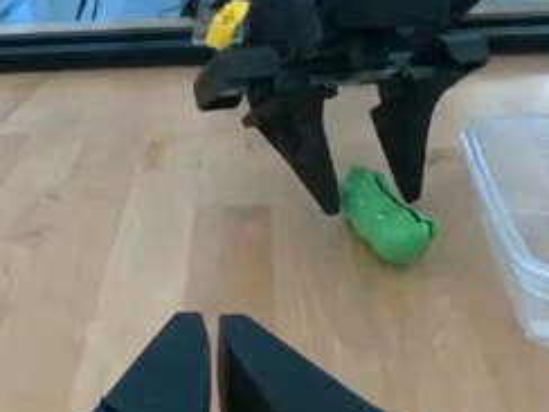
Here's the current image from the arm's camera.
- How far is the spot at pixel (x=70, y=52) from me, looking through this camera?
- 71.8 cm
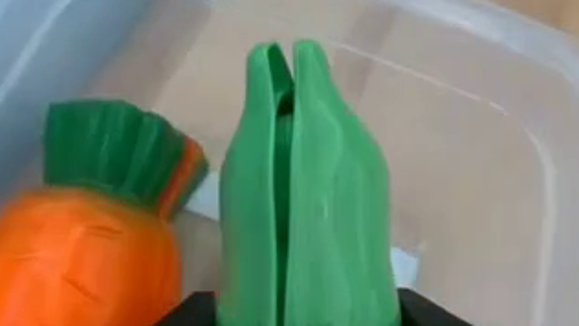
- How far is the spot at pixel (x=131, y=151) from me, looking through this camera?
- 10.6 cm
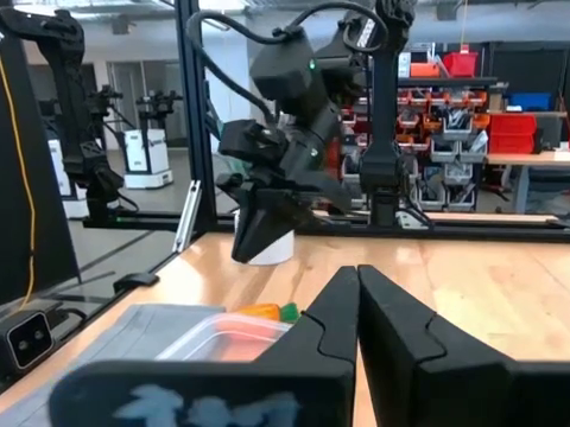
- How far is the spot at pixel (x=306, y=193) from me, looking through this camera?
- 37.5 cm
